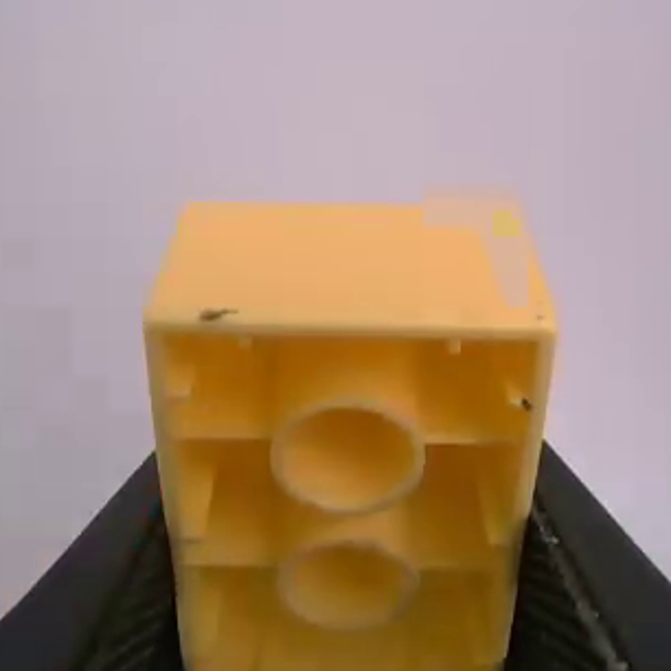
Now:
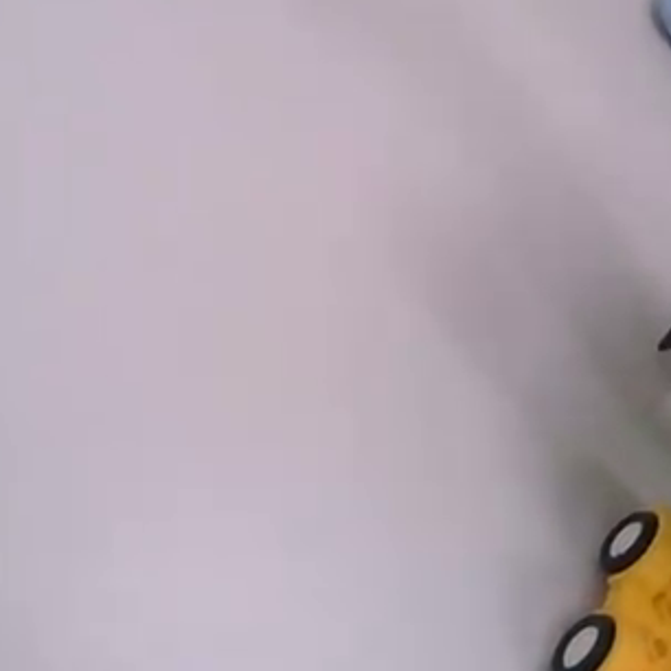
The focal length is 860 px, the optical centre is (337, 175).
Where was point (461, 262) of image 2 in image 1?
out of view
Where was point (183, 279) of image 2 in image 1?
[450, 48]
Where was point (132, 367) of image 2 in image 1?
[408, 111]
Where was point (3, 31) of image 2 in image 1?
out of view
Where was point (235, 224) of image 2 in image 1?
[497, 6]
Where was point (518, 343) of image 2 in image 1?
out of view
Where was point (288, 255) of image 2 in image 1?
[542, 34]
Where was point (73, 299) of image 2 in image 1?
[362, 57]
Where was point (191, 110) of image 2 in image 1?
out of view
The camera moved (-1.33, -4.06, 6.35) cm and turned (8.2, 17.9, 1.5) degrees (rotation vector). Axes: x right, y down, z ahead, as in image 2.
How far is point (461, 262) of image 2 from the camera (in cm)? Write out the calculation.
In image 1: out of view, so can't triangulate
Depth by eye ~ 38.7 cm
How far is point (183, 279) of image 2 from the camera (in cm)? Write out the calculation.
In image 1: (450, 48)
Lens distortion: small
Corrected for the turn = (450, 48) rotated by (-8.2, -17.9, -1.5) degrees = (177, 173)
Parallax in y = 173 - 279 = -106 px
Pixels from centre = 173 - 175 = -2 px
Depth = (focal length * move down - pixels from centre * move ahead) / parallax = (860 * (-4.06) - (-2) * 6.35) / (-106) = (-3491.6 - (-12.7)) / (-106) = -3478.9 / (-106) = 32.8 cm
